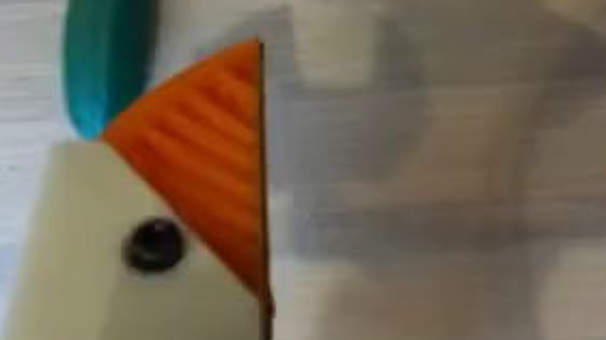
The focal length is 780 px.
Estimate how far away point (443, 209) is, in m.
0.322
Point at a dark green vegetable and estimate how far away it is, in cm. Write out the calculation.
Location: (108, 16)
Opposite edges: (63, 18), (155, 30)
Apparent size = sqrt((155 - 63)**2 + (30 - 18)**2) = 93 px
True size ~ 3.6 cm
Depth = focal length * true size / apparent size = 780 * 3.6 / 93 = 30.2 cm
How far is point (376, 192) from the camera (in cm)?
32.4
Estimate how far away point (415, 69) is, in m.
0.324
